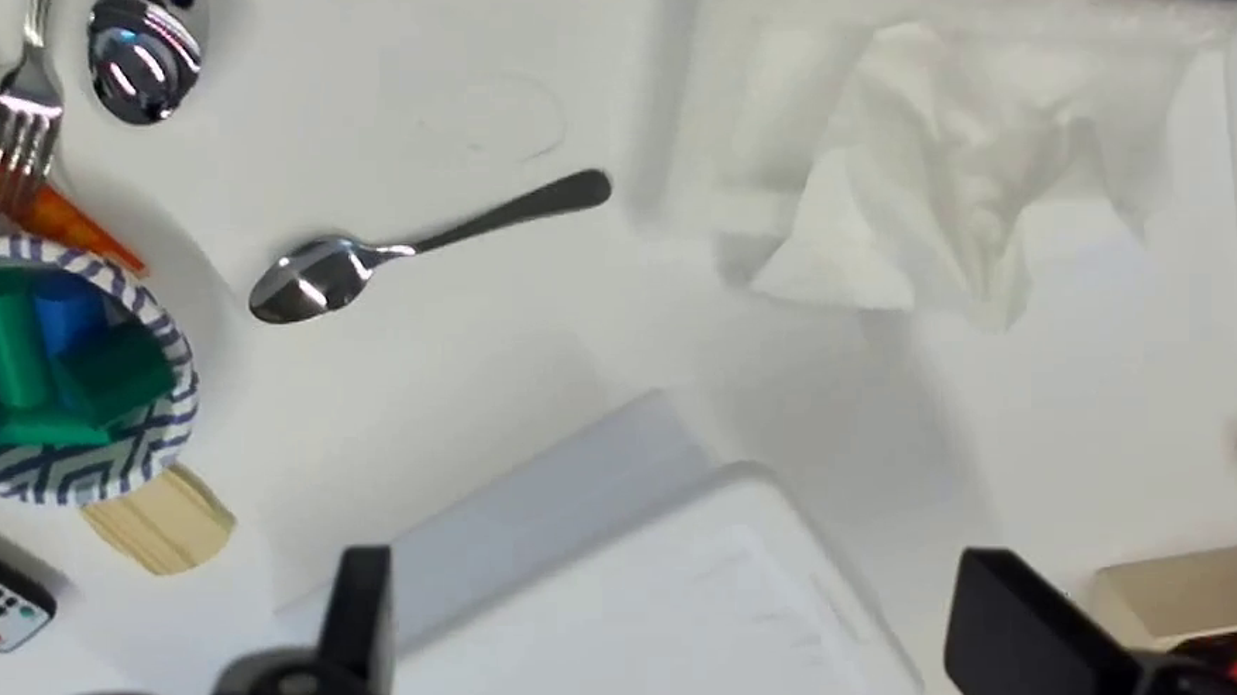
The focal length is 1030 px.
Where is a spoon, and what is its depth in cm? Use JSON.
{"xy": [319, 277], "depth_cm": 50.2}
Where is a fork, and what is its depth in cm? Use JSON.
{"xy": [31, 110], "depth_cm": 44.6}
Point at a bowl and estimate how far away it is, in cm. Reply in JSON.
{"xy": [68, 477], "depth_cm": 51.0}
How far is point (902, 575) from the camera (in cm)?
65.7
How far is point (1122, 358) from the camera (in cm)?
56.8
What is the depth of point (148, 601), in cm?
62.3
